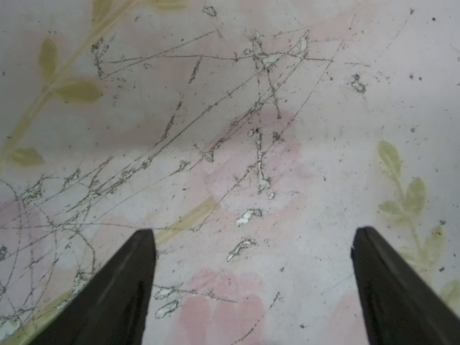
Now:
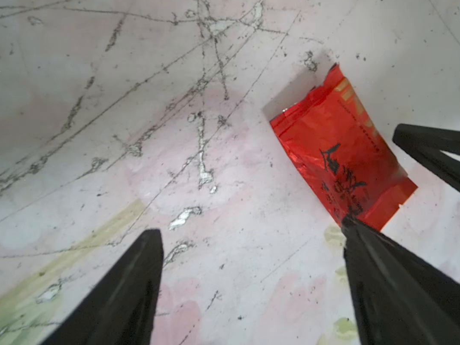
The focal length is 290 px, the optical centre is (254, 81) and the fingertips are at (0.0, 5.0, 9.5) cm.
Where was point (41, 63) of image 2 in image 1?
[150, 93]
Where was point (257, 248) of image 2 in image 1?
[315, 259]
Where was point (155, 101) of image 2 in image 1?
[222, 119]
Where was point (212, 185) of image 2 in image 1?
[270, 192]
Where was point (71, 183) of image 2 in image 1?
[166, 178]
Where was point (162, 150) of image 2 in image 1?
[229, 158]
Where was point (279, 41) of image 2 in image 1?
[325, 67]
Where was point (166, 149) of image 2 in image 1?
[231, 157]
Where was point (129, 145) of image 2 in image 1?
[204, 152]
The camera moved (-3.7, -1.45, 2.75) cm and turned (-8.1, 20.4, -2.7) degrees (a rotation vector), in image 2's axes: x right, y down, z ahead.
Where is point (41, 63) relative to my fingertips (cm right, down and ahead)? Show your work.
Same point in image 1: (150, 93)
Lens distortion: small
Without the rotation = (150, 93) rotated by (8.1, -20.4, 2.7) degrees = (9, 40)
Parallax in x = 9 - 41 = -32 px
Pixels from centre = 9 - 254 = -245 px
Depth = (focal length · move right - pixels from centre · move ahead) / parallax = (290 · (-3.7) - (-245) · 2.75) / (-32) = (-1073 - (-673.75)) / (-32) = -399.25 / (-32) = 12.5 cm
Right of the camera = (x - centre x) · depth / focal length = (41 - 254) · 12.5 / 290 = -9.2 cm
Down from the camera = (y - centre y) · depth / focal length = (63 - 81) · 12.5 / 290 = -0.8 cm
Offset = (right, down, depth) - fingertips = (-9.2, -0.8, 12.5) - (0.0, 5.0, 9.5) = (-9.2, -5.8, 3.0) cm
If I closed now, would that point be between the fingertips? no
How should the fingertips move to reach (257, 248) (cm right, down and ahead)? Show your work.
Same point in image 1: (315, 259)
Lens distortion: small
Without the rotation = (315, 259) rotated by (8.1, -20.4, 2.7) degrees = (203, 206)
Parallax in x = 203 - 257 = -54 px
Pixels from centre = 203 - 254 = -51 px
Depth = (focal length · move right - pixels from centre · move ahead) / parallax = (290 · (-3.7) - (-51) · 2.75) / (-54) = (-1073 - (-140.25)) / (-54) = -932.75 / (-54) = 17.3 cm
Right of the camera ≈ 0.2 cm
Down from the camera ≈ 9.4 cm
Offset = (right, down, depth) - fingertips = (0.2, 9.4, 17.3) - (0.0, 5.0, 9.5) = (0.2, 4.4, 7.8) cm
If I closed now, would that point be between the fingertips? no
